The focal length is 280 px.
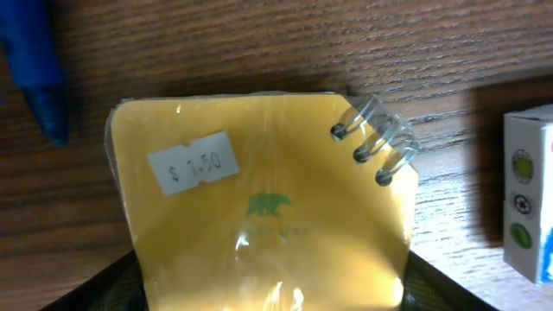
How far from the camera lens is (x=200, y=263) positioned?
75 mm

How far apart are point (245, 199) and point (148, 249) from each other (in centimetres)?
3.0

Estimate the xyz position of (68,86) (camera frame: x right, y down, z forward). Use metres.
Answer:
(-0.063, -0.021, 0.085)

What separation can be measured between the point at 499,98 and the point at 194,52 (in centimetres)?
9.3

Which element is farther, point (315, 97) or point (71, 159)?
point (71, 159)

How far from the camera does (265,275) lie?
75mm

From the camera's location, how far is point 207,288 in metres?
0.076

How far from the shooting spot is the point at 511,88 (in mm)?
84

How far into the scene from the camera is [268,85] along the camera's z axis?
8.4 cm

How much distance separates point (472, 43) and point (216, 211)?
0.087 m

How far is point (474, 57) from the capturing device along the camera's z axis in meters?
0.081

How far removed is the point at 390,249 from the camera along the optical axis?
2.94 inches

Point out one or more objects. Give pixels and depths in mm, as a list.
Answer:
- yellow spiral notepad [260,174]: 71 mm
- small white box [529,203]: 79 mm

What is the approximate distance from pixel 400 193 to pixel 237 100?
48 millimetres

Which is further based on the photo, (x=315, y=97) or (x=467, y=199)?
(x=467, y=199)

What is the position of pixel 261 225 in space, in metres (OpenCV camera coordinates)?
(-0.003, 0.018, 0.073)

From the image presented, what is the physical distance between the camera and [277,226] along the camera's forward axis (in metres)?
0.073

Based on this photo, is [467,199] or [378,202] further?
[467,199]
